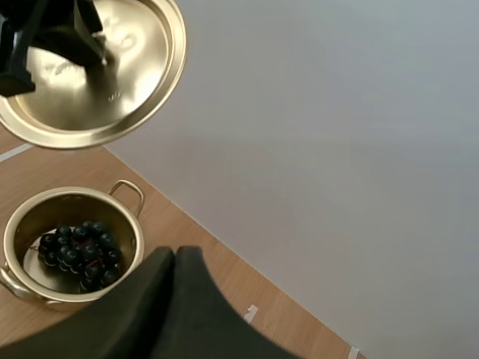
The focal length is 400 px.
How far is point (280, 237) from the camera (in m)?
0.59
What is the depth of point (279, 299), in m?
0.62
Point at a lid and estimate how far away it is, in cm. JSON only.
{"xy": [78, 108], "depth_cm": 32.0}
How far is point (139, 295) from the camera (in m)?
0.08
